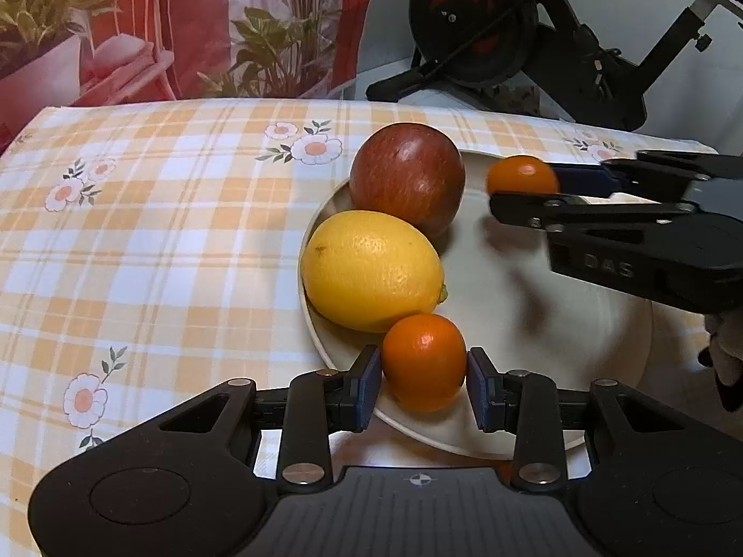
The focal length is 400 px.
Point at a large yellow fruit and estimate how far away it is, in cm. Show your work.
Location: (371, 271)
Edge pixels: (307, 295), (430, 243)
Size in the image = √((430 − 307)² + (295 − 243)²) = 134 px
Physical size ≈ 5.8 cm
Depth = focal length × physical size / size in the image = 400 × 5.8 / 134 = 17.3 cm
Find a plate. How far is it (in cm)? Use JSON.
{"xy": [538, 319], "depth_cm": 21.5}
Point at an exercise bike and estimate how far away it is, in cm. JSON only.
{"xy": [478, 31], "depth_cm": 107.5}
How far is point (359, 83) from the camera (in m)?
1.28
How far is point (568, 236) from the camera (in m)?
0.14
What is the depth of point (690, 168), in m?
0.18
